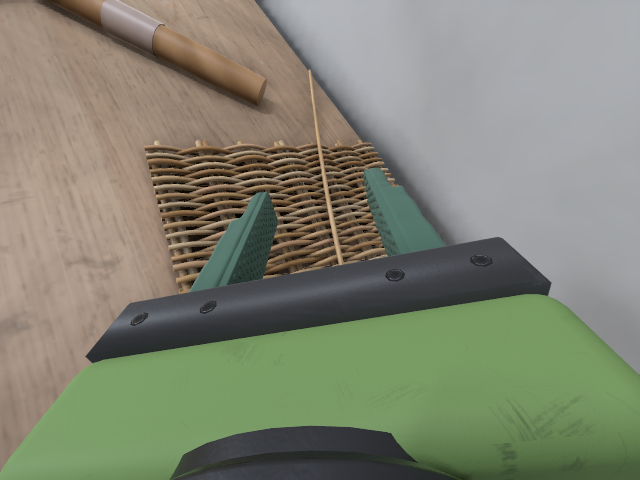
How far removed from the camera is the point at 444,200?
322 mm

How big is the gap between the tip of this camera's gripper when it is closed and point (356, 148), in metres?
0.202

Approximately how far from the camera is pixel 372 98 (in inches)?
14.09

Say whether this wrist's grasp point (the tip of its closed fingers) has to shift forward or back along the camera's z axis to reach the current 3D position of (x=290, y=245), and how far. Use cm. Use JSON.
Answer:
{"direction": "forward", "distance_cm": 4.6}

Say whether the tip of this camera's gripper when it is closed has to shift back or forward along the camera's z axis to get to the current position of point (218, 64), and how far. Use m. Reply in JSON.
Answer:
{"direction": "forward", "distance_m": 0.108}

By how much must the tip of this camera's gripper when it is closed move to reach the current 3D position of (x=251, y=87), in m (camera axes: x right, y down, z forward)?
(-0.075, -0.139, 0.118)

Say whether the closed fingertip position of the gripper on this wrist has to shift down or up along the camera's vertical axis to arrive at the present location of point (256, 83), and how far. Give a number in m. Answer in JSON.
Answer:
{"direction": "up", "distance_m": 0.144}

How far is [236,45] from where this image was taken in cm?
37.3

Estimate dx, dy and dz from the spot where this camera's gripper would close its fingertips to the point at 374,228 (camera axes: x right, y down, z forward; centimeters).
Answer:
(5.7, 1.7, 9.7)

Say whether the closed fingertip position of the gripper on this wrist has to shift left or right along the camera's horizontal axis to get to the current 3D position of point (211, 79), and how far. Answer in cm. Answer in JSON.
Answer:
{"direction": "left", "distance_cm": 11.8}

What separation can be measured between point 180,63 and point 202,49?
0.028 m

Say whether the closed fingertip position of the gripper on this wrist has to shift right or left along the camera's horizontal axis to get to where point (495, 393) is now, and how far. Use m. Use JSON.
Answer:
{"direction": "right", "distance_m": 0.027}

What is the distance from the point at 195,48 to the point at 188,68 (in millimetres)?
21

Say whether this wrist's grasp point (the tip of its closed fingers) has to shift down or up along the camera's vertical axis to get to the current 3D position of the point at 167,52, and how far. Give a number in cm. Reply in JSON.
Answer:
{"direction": "up", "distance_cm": 16.8}

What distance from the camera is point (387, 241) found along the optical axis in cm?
12.3

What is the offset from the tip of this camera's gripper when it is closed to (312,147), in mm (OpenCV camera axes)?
(-8, -76, 125)

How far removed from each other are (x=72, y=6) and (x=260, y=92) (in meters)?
0.194

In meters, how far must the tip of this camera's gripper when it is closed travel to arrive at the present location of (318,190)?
0.099

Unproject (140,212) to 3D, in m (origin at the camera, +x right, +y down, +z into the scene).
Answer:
(-0.137, -0.021, 0.209)

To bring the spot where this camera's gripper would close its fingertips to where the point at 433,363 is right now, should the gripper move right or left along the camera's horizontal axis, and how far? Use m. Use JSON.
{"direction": "right", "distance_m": 0.020}
